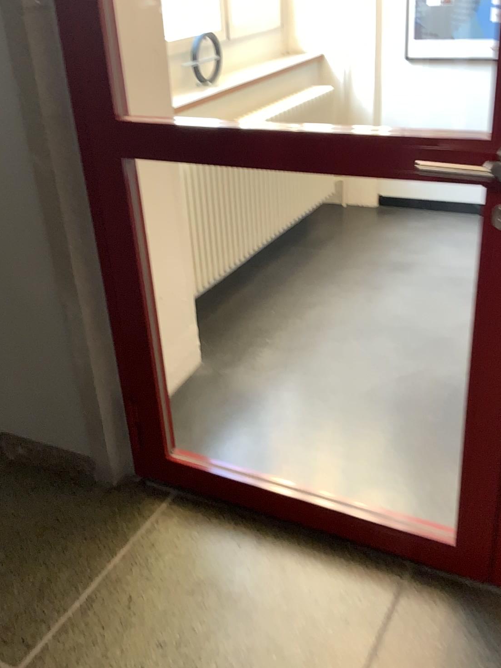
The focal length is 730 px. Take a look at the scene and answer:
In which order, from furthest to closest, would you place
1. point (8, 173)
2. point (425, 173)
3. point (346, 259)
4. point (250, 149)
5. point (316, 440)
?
1. point (346, 259)
2. point (316, 440)
3. point (8, 173)
4. point (250, 149)
5. point (425, 173)

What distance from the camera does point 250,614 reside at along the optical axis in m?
1.80

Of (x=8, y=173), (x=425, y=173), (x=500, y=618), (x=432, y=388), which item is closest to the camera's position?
(x=425, y=173)

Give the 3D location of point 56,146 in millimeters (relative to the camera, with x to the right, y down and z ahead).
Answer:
(-472, -457, 1775)

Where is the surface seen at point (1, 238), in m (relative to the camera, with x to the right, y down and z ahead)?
(-0.70, -0.27, 2.05)

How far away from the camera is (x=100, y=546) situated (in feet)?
6.70

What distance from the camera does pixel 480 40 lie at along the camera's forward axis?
12.3ft

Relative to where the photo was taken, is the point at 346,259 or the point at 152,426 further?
the point at 346,259

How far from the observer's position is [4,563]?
6.58ft

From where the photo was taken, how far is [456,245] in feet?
12.7

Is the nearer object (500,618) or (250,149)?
(250,149)

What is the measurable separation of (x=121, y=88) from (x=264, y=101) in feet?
6.82

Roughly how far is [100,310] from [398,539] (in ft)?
3.26

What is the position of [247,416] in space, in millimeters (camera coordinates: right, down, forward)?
(-10, 286, 2545)

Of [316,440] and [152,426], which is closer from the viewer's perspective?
[152,426]

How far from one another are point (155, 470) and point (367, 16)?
9.54ft

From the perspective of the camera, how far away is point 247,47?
390 cm

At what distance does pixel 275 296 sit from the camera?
3413 millimetres

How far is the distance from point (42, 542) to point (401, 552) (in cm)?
99

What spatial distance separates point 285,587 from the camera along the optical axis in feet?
6.13

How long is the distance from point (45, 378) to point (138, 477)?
414 millimetres

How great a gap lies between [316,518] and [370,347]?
3.55ft

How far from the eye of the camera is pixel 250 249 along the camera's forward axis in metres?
3.45
